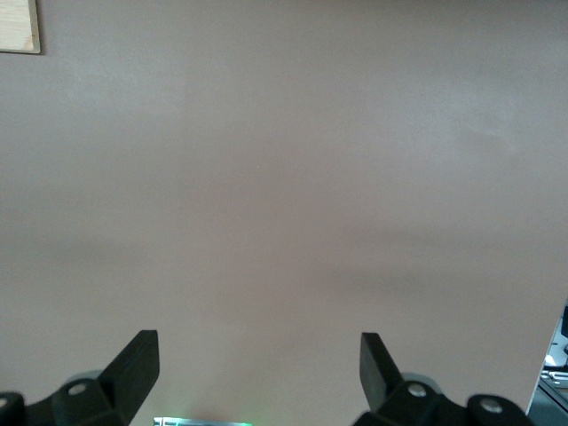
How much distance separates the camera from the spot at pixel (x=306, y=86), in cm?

The spot at pixel (x=306, y=86) lies at roughly 55.3 cm from the camera.

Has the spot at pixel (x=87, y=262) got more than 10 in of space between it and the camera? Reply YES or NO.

YES

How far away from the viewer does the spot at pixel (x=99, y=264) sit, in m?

From the lens, the spot at pixel (x=99, y=264) is about 0.604 m away.

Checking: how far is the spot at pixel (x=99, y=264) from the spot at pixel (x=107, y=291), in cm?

Measured point to point, the spot at pixel (x=99, y=264) and the spot at pixel (x=107, y=291) are 5.4 cm apart.

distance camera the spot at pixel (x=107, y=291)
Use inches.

The z-distance from the camera to the spot at pixel (x=107, y=291) is 24.3 in.

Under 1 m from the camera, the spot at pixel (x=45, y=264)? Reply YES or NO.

YES

